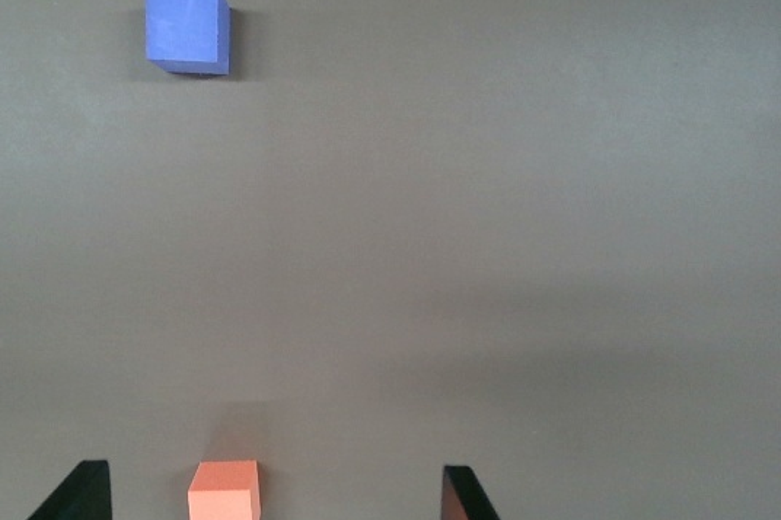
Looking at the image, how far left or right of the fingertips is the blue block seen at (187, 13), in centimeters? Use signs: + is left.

+9

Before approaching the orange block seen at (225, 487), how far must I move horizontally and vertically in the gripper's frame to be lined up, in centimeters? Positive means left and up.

[+8, -19]

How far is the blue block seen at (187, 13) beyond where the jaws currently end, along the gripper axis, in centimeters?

33

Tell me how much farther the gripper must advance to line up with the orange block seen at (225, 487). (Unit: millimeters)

364

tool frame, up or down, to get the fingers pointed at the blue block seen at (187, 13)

up

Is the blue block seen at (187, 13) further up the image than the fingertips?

yes

